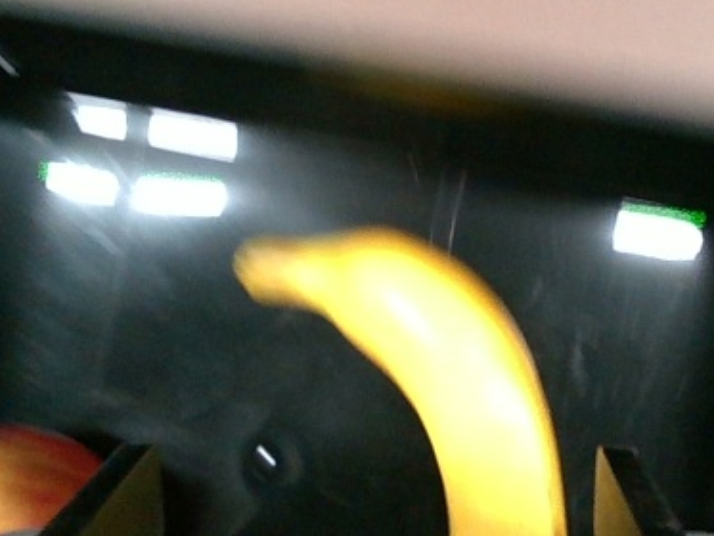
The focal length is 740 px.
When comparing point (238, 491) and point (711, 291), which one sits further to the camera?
point (238, 491)

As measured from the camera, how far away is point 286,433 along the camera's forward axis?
9.89 inches

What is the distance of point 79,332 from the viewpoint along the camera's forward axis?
0.26 meters

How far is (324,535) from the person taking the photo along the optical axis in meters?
0.25

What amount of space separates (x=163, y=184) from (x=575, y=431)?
16.0 cm

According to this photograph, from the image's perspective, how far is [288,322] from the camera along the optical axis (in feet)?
0.83

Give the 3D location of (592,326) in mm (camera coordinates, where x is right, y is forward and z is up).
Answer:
(76, 236, -19)

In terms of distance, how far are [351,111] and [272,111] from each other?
0.100ft

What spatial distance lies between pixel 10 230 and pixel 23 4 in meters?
0.10

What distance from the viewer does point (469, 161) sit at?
9.51 inches

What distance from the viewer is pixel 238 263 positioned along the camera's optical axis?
25.5 cm

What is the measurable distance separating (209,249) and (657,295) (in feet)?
0.49

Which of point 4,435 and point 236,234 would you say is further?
point 236,234

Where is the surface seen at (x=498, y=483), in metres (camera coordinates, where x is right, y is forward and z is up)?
(0.030, 0.158, -0.045)

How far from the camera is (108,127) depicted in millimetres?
262

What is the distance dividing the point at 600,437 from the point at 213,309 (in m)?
0.13

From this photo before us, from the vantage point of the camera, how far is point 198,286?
257 mm

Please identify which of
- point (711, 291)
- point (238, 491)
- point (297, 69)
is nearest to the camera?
point (297, 69)

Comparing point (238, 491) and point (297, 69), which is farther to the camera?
point (238, 491)

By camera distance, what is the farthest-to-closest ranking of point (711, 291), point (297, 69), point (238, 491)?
1. point (238, 491)
2. point (711, 291)
3. point (297, 69)

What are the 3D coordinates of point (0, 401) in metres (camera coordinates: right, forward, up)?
(-0.120, 0.267, -0.045)

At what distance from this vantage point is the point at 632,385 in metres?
0.23

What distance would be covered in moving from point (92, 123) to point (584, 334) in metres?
0.18
